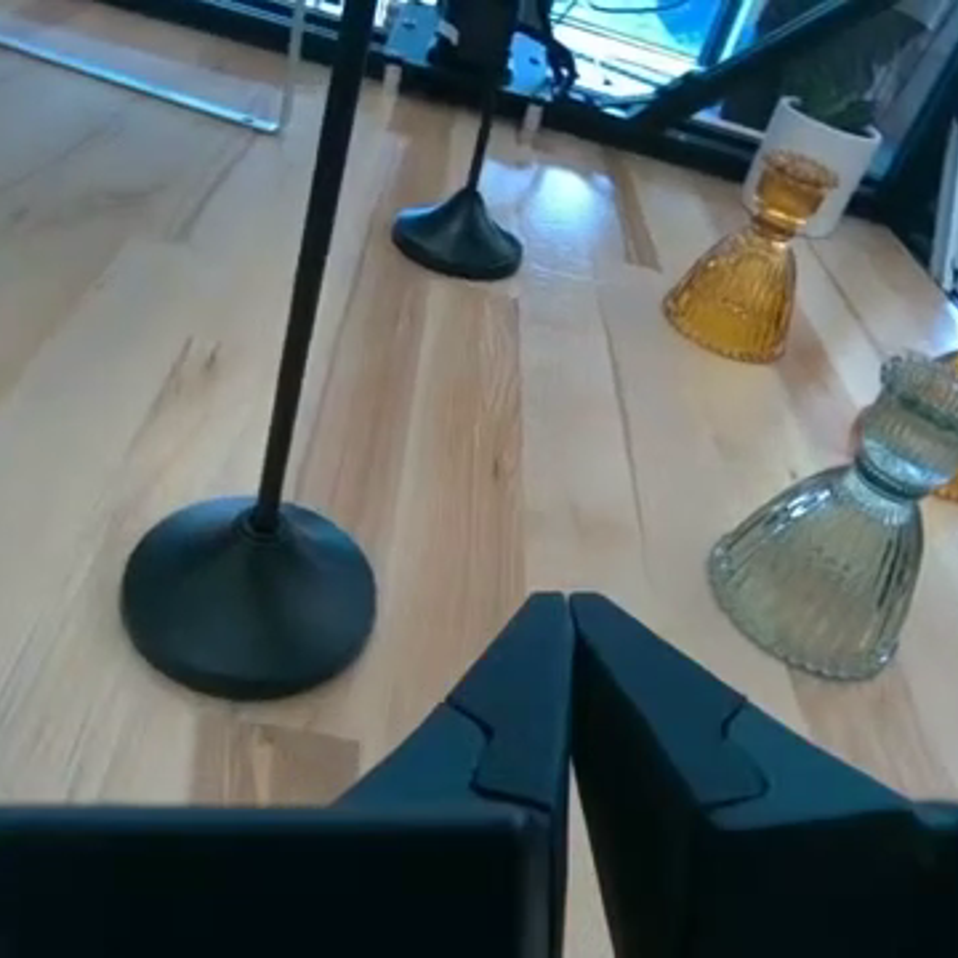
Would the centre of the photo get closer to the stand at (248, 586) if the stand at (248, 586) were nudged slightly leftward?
no
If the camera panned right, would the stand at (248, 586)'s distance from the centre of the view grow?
yes
